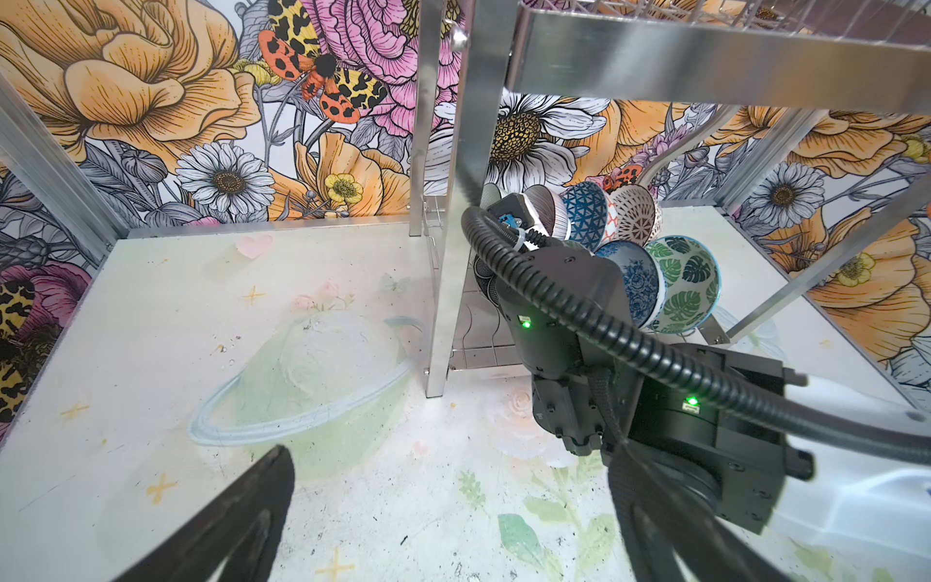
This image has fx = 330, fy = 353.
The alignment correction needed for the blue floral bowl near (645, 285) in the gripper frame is 26.0cm right and 11.3cm down.
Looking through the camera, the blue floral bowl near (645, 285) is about 43.5cm away.
